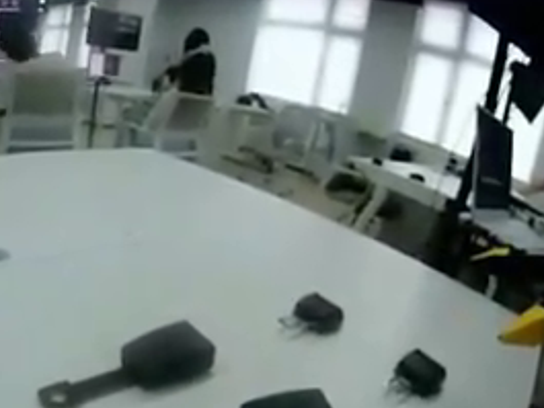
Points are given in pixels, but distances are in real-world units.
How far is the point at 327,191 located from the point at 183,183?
84.84 inches

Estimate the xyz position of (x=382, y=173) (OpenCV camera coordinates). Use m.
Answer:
(0.590, -0.173, 2.260)

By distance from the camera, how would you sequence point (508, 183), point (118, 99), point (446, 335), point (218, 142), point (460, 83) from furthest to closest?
point (218, 142)
point (460, 83)
point (118, 99)
point (508, 183)
point (446, 335)

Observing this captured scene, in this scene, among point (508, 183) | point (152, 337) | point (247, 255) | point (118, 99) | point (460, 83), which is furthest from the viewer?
point (460, 83)

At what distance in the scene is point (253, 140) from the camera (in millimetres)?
4688

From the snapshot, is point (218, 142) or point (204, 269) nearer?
point (204, 269)

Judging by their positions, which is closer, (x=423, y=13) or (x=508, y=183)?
(x=508, y=183)

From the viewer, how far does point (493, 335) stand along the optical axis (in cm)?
60.1

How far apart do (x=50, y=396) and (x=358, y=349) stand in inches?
13.11

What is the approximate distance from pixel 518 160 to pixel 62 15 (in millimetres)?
5628

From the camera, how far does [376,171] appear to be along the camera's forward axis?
228.8 centimetres

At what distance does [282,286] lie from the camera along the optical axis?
58.1 cm

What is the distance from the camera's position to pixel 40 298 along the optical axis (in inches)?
15.97

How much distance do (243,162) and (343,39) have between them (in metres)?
1.803

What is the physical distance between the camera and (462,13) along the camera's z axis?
3.776 meters

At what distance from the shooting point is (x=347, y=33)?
4515mm

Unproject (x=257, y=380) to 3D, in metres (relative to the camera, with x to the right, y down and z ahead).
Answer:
(-0.009, 0.160, 0.374)

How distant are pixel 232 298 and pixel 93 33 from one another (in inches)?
142.11

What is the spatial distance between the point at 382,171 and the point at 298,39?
3.135 m

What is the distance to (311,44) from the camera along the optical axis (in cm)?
477.6

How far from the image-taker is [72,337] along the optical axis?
36.2 centimetres

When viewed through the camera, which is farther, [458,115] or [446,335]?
[458,115]

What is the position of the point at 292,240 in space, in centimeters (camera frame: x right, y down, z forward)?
(3.7, 6.5, 76.8)
